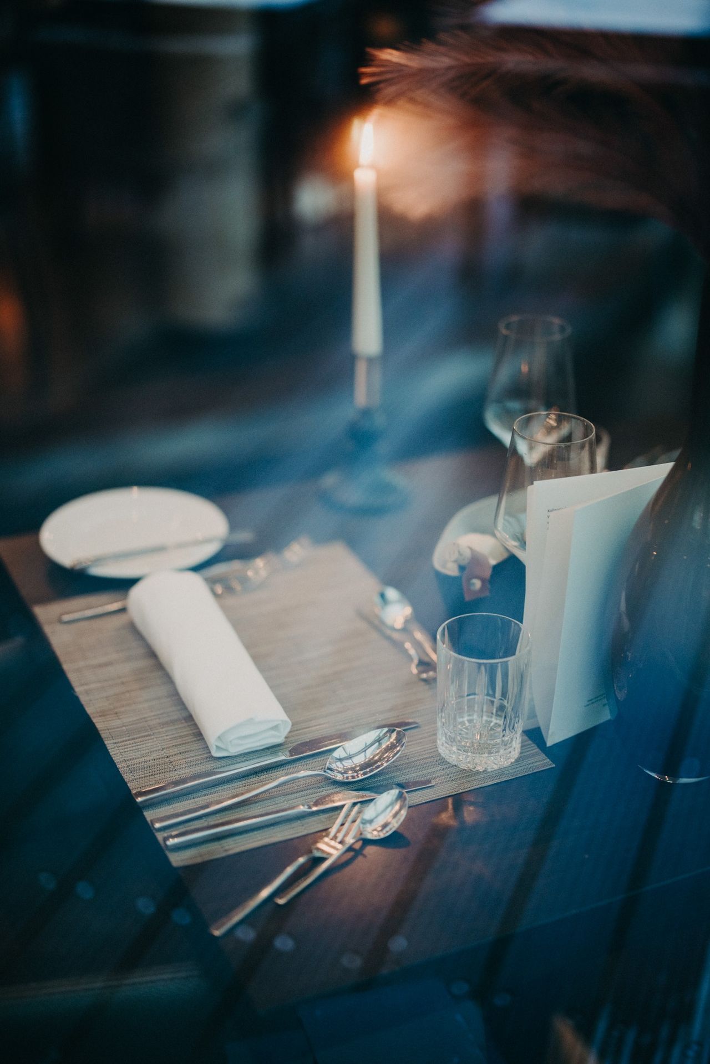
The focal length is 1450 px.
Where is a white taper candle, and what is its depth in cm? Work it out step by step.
Pixel: (365, 254)
Endpoints: (365, 122), (365, 356)
Apparent size = 356 − 122 = 234 px
Physical size ≈ 22.3 cm
Distance = focal length × physical size / apparent size = 1450 × 22.3 / 234 = 138.2 cm
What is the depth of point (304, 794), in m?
1.013
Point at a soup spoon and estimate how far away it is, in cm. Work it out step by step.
Pixel: (333, 768)
Endpoints: (155, 828), (406, 741)
Apparent size = √((406 − 155)² + (828 − 741)²) = 266 px
Physical size ≈ 19.0 cm
Distance = focal length × physical size / apparent size = 1450 × 19.0 / 266 = 103.6 cm
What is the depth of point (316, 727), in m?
1.076
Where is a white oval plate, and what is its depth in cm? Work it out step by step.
Pixel: (133, 530)
Endpoints: (39, 534), (227, 524)
Apparent size = √((227 − 39)² + (534 − 524)²) = 188 px
Physical size ≈ 17.9 cm
Distance = focal length × physical size / apparent size = 1450 × 17.9 / 188 = 138.1 cm
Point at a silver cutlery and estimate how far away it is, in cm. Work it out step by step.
Pixel: (257, 765)
Endpoints: (135, 799), (414, 721)
Apparent size = √((414 − 135)² + (799 − 721)²) = 290 px
Physical size ≈ 20.4 cm
Distance = focal length × physical size / apparent size = 1450 × 20.4 / 290 = 102.0 cm
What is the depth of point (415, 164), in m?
1.187
